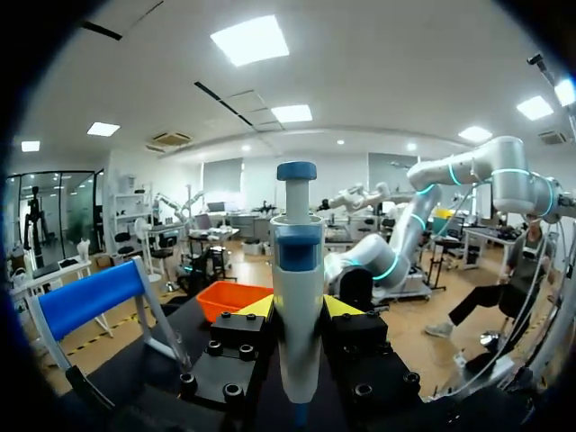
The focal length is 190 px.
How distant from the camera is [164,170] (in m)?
4.39

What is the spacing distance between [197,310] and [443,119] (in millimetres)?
3929

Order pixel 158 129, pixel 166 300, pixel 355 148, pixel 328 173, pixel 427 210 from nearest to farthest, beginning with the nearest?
pixel 427 210
pixel 166 300
pixel 158 129
pixel 355 148
pixel 328 173

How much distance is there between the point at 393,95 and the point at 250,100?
6.736 feet

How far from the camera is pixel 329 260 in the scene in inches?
21.93

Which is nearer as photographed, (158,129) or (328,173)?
(158,129)

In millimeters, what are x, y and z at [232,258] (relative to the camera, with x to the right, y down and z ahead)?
(-1252, 648, 3534)

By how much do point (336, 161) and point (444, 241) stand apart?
378.4 cm

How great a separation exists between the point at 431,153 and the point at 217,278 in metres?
5.73

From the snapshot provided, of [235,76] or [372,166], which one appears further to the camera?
[372,166]

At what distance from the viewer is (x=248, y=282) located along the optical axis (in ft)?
8.31

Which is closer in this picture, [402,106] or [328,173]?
[402,106]

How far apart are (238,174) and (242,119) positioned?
2582mm

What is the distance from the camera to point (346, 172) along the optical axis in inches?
195.56

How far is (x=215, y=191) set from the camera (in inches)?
218.77

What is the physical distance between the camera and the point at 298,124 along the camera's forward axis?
336.9cm

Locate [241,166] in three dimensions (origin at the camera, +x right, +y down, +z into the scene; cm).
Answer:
(-164.9, -176.5, 533.1)

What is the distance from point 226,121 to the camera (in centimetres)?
290.8

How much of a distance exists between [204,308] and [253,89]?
2557 millimetres

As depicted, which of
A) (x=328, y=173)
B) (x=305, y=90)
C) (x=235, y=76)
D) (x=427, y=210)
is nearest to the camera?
(x=427, y=210)

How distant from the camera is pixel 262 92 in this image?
82.77 inches

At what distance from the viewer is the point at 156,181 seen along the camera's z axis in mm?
4126

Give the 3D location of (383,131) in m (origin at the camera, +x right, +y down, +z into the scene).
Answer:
(1.745, -1.886, 3.239)
